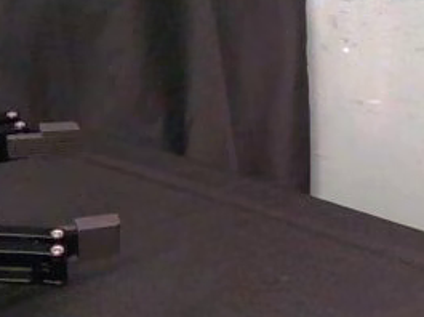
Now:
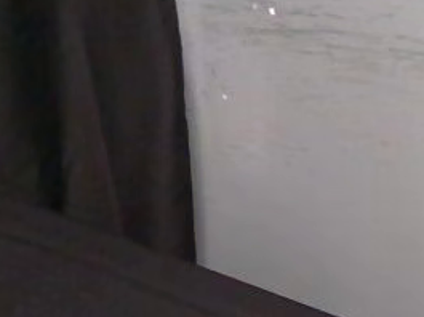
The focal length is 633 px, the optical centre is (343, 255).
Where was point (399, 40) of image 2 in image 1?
out of view
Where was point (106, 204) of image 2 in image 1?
[227, 159]
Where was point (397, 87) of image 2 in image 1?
out of view
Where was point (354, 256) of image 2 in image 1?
out of view
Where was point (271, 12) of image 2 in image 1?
out of view
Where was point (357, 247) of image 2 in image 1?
out of view
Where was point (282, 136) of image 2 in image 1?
[407, 89]
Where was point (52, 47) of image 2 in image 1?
out of view
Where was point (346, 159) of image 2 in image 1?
out of view
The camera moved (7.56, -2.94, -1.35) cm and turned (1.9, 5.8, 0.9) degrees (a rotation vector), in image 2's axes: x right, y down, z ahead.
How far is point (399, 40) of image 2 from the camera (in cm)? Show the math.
Same point in image 1: out of view, so can't triangulate
Depth ≈ 67.2 cm
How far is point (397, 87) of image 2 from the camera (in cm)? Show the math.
Same point in image 1: out of view, so can't triangulate
Depth ≈ 69.3 cm
